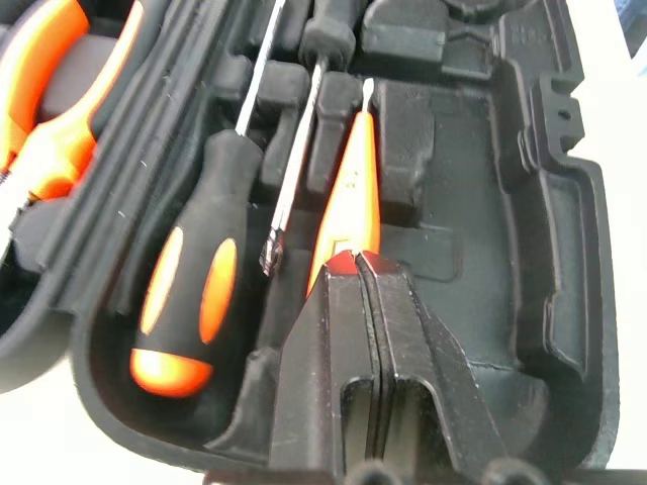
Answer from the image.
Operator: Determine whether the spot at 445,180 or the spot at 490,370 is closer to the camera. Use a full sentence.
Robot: Looking at the spot at 445,180 and the spot at 490,370, what sits nearer the lens is the spot at 490,370.
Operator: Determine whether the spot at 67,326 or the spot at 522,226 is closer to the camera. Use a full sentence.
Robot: Looking at the spot at 67,326 and the spot at 522,226, what sits nearer the lens is the spot at 67,326.
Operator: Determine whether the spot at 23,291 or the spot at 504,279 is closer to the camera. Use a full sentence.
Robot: Looking at the spot at 23,291 and the spot at 504,279, what sits nearer the lens is the spot at 23,291.
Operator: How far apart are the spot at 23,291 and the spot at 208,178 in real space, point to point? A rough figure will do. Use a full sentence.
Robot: distance from the spot at 23,291 to the spot at 208,178 is roughly 61 millimetres
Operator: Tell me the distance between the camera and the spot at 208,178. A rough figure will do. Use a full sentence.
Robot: The scene depth at the spot at 208,178 is 126 millimetres.
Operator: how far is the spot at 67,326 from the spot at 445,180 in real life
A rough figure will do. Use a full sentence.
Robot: The estimated distance from the spot at 67,326 to the spot at 445,180 is 130 millimetres.
